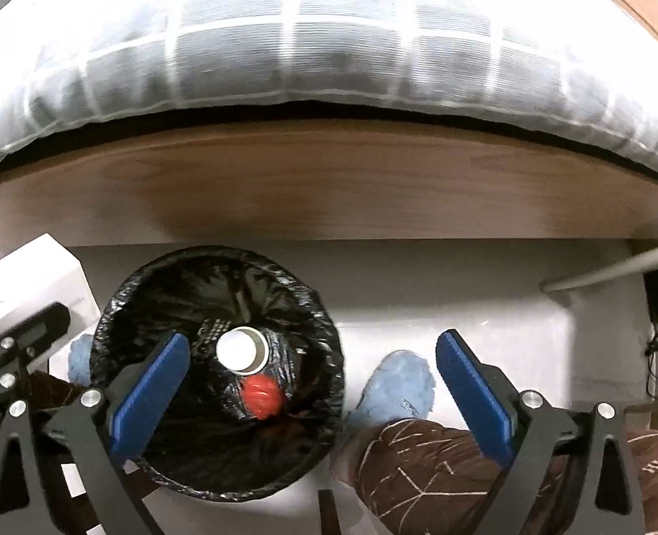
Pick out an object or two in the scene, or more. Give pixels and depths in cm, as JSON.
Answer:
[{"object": "red plastic bag", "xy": [263, 396], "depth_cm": 45.9}, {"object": "white cup", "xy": [241, 349], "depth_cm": 48.8}, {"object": "bin", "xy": [219, 374], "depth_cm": 49.6}]

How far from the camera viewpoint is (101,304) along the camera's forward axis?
526 millimetres

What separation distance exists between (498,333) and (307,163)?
547 millimetres

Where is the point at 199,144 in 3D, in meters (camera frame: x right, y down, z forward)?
(-0.080, -0.076, 0.168)

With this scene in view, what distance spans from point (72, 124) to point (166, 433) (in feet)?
1.16

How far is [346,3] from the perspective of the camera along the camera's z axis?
9.0cm

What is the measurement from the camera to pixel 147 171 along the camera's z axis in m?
0.19

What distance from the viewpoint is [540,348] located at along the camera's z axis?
54.6 cm

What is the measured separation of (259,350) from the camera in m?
0.49

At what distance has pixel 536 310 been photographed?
0.57m

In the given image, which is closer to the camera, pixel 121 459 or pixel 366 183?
pixel 121 459

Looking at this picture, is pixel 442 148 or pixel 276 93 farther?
pixel 442 148

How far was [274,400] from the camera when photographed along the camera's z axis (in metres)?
0.46

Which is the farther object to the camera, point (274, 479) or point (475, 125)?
point (274, 479)

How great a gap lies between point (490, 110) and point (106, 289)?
0.71 m

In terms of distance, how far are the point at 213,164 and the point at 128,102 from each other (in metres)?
0.09

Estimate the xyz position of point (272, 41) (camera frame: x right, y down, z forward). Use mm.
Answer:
(-21, -88, 95)

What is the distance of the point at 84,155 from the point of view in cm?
15.8
